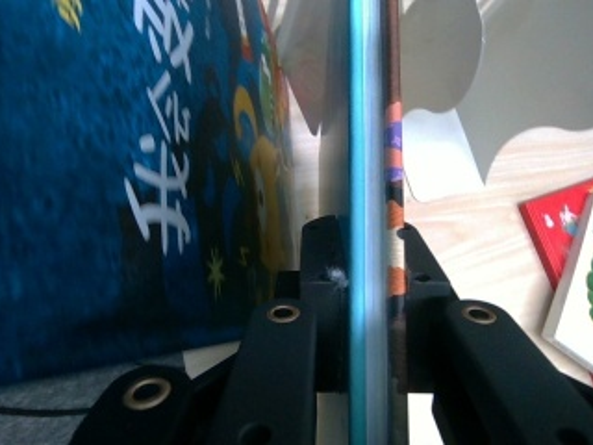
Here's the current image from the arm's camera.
distance from camera to point (558, 273) = 385 mm
point (436, 154) range from camera = 396 mm
depth of point (479, 219) = 390 mm
distance point (436, 154) to point (569, 41) = 144 mm
point (569, 41) depth = 285 mm
3D distance between point (558, 273) and point (479, 219) = 97 mm
deeper of point (571, 134) and point (430, 293) = point (571, 134)
point (592, 132) depth from viewpoint = 461 mm
